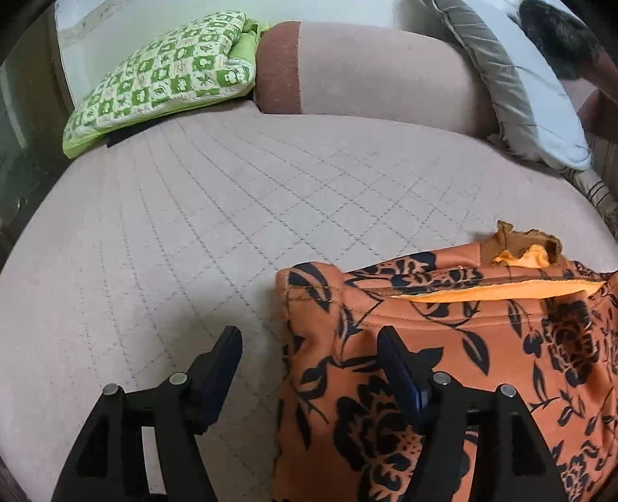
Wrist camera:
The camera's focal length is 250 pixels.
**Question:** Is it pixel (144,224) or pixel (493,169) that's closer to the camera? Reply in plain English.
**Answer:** Pixel (144,224) is in front.

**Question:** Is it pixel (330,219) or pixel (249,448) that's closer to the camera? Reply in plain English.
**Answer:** Pixel (249,448) is in front.

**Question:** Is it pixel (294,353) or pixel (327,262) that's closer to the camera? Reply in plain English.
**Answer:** Pixel (294,353) is in front.

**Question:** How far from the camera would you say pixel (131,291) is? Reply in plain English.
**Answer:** I'd say 6.7 in.

